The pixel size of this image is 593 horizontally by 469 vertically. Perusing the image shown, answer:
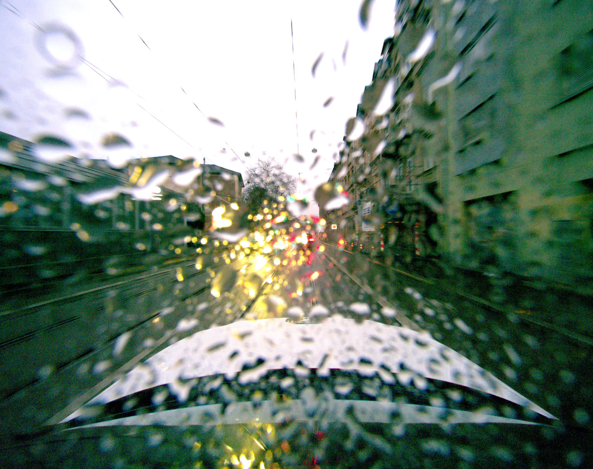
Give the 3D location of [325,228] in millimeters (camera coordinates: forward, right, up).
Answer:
(61742, 6895, 1321)

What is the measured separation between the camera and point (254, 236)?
19557 millimetres

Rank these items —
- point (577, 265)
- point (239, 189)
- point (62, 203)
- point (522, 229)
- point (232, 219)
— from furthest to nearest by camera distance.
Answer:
point (239, 189), point (232, 219), point (62, 203), point (522, 229), point (577, 265)

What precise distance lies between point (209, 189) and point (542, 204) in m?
46.5

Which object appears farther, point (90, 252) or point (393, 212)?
point (90, 252)

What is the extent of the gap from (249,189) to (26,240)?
32164 mm

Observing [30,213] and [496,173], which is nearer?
[496,173]

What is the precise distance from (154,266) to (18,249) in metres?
5.80

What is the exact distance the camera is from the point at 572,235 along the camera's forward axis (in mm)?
5772

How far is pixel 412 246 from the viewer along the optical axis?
14233 millimetres

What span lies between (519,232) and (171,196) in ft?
83.2

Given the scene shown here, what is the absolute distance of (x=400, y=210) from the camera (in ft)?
41.9

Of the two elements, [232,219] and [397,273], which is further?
[232,219]

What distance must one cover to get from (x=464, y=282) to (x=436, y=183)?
675 cm

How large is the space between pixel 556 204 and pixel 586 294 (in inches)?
93.9

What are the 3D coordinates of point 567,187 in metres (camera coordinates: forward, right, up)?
(5.91, 7.10, 1.19)

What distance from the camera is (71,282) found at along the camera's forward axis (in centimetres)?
739

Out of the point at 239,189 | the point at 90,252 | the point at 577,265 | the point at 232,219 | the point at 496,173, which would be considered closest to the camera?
the point at 577,265

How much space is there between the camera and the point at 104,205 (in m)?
14.6

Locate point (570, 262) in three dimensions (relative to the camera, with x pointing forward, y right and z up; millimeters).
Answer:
(5795, 7050, -742)

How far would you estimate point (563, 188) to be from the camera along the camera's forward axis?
5.98m

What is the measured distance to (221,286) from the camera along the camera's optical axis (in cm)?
654

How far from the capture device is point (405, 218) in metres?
13.2
